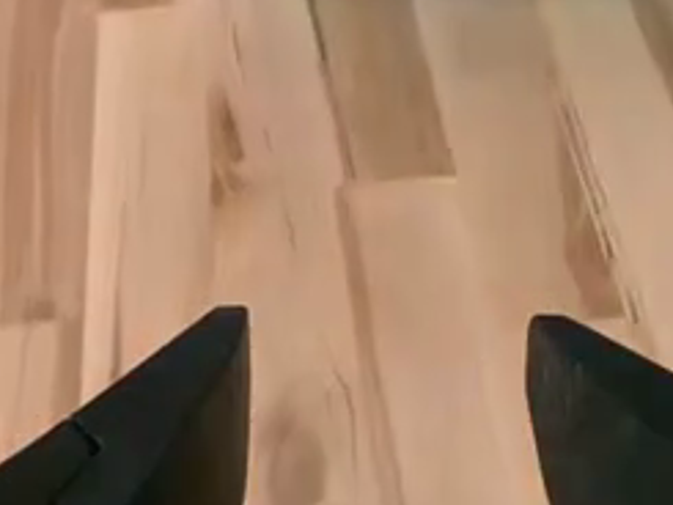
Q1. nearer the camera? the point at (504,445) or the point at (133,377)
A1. point at (133,377)

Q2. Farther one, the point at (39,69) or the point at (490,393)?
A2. point at (39,69)

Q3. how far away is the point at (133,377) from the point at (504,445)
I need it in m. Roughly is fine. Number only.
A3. 0.20

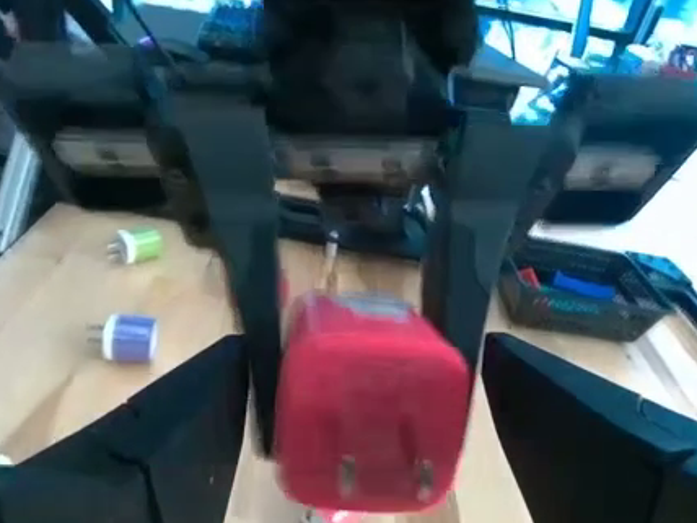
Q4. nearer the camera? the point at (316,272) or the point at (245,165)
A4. point at (245,165)

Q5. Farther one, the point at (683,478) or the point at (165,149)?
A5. point at (165,149)

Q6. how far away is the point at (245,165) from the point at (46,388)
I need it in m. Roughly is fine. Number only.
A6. 0.32

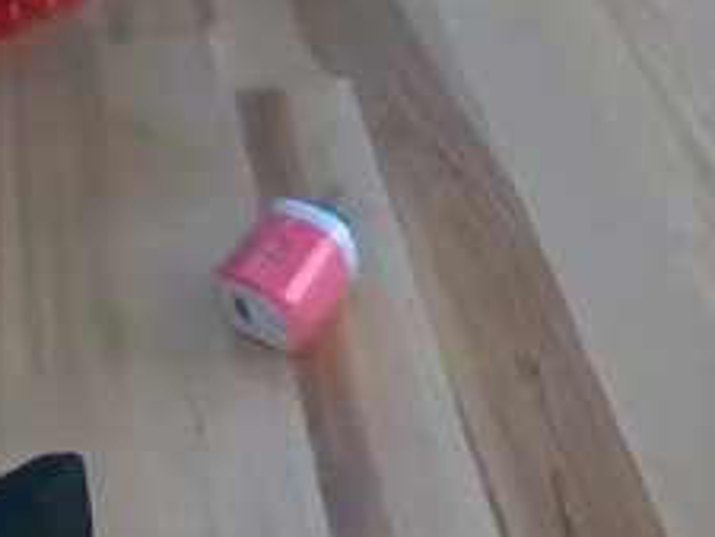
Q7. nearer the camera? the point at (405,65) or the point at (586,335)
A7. point at (586,335)

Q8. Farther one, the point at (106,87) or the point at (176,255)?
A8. point at (106,87)

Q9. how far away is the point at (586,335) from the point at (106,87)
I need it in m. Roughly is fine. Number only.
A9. 0.20

